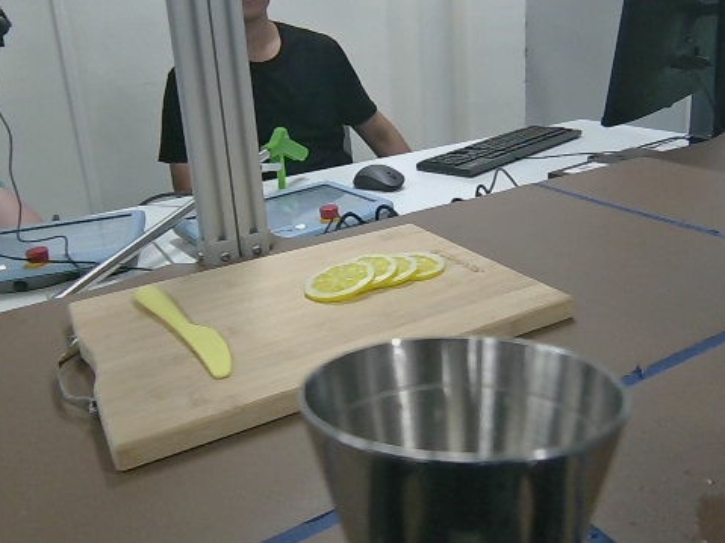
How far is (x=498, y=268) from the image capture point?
589mm

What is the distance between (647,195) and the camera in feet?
2.652

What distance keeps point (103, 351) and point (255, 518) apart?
0.204 meters

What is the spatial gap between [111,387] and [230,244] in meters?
0.253

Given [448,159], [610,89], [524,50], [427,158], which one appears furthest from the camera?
[524,50]

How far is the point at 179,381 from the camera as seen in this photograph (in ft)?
1.483

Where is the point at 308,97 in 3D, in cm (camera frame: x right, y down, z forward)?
(-13.6, -43.5, 174.7)

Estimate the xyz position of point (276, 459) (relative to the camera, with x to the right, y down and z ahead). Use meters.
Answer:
(-0.048, 0.104, 0.398)

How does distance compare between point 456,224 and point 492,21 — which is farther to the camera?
point 492,21

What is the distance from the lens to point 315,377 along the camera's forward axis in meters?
0.230

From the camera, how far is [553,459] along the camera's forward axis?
0.177 m

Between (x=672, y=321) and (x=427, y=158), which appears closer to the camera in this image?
(x=672, y=321)

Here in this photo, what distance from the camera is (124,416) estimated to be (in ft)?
1.375

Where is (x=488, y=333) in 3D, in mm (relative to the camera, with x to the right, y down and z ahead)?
(88, 44, 493)

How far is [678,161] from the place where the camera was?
0.947 meters

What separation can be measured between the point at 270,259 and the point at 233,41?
19.9 cm

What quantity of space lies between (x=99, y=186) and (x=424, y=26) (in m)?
1.328

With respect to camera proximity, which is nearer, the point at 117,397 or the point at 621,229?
the point at 117,397

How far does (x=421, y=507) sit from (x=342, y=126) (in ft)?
5.735

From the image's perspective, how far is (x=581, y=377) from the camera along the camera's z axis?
8.83 inches

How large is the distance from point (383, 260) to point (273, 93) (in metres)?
1.228

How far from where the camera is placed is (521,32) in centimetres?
241.9

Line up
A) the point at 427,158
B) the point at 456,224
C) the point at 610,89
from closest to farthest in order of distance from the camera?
the point at 456,224, the point at 610,89, the point at 427,158
